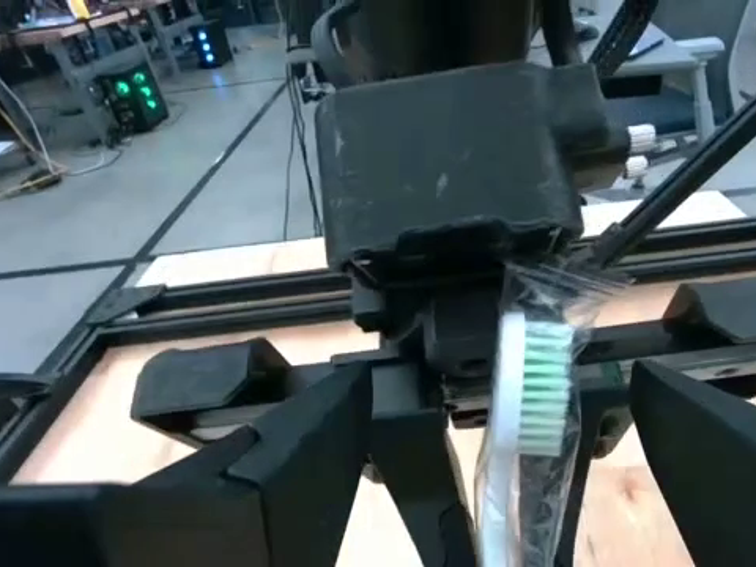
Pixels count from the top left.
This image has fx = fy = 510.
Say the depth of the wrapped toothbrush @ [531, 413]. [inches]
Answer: 4.3 inches.
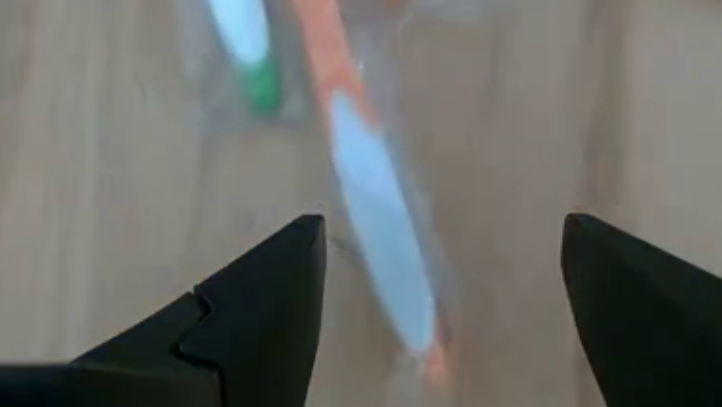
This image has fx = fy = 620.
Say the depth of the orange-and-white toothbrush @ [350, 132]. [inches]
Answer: 5.8 inches.
